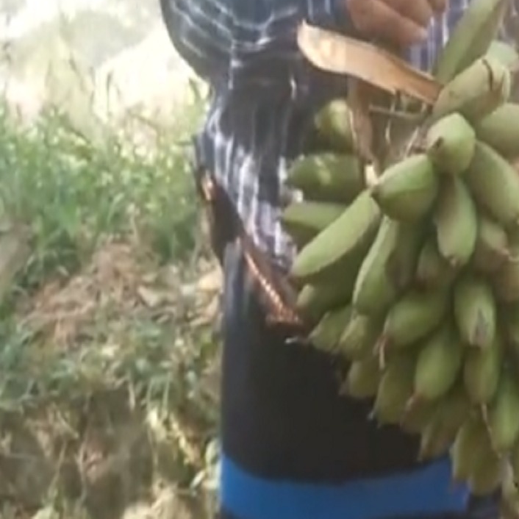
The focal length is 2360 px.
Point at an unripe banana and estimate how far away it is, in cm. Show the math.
Location: (377, 272)
Endpoints: (367, 315), (389, 217)
Size in pixels = √((389 − 367)² + (315 − 217)²) = 100 px
Real size ≈ 10.5 cm
Depth = focal length × real size / size in pixels = 2360 × 10.5 / 100 = 247.8 cm
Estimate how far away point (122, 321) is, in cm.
295.5
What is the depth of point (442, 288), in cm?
251.8
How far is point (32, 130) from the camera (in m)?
2.988
